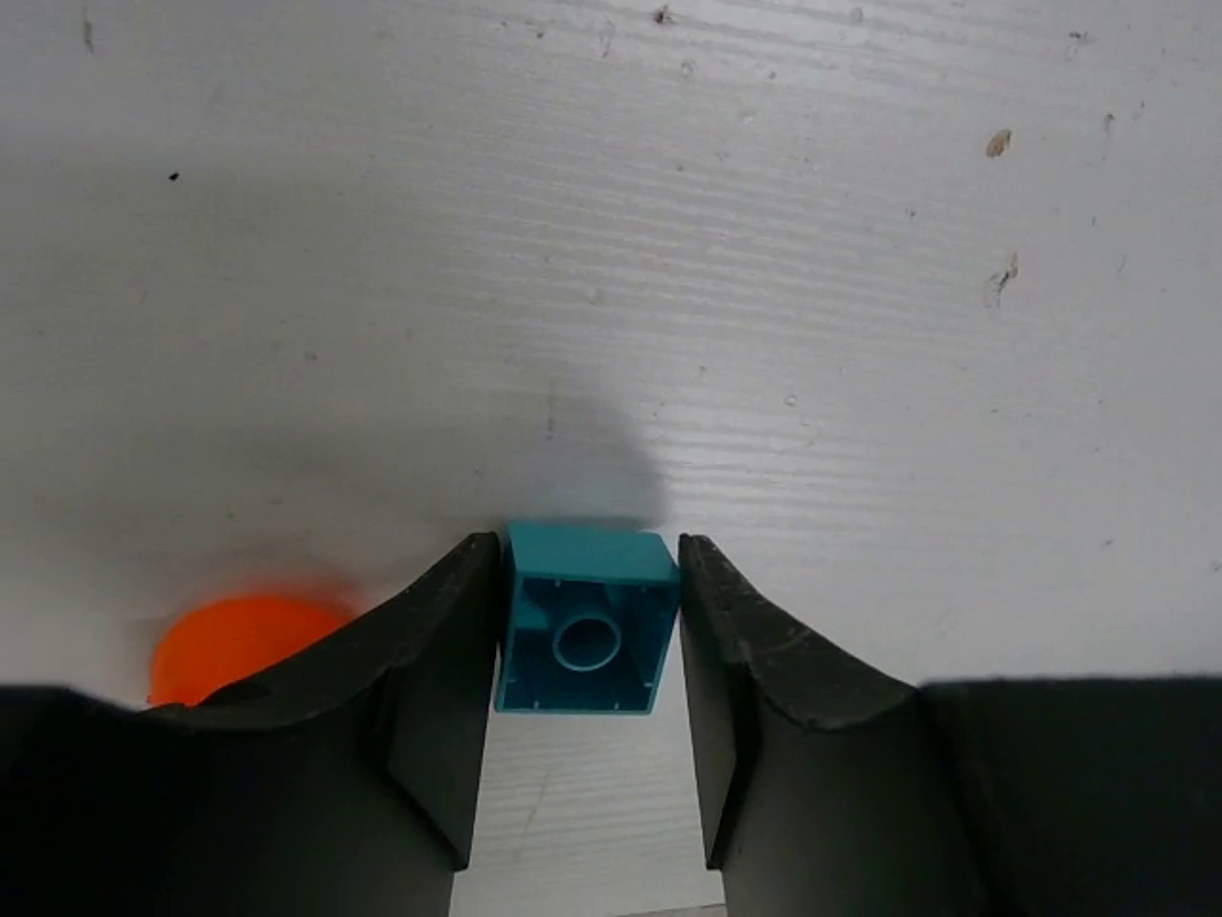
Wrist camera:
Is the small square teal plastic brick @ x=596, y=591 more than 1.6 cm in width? yes
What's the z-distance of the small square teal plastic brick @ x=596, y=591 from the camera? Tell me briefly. 14.2 cm from the camera.
